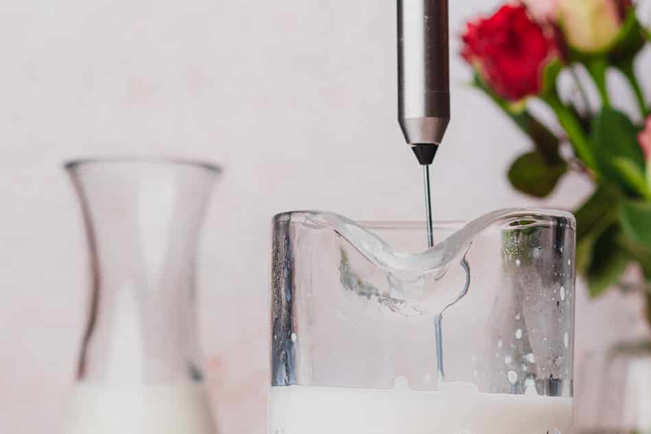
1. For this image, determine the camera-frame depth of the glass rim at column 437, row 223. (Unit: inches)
24.8
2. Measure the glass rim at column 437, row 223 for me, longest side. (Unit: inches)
3.5
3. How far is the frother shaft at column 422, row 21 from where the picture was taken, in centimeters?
59.3
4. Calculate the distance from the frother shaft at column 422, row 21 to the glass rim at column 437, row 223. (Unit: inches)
2.5
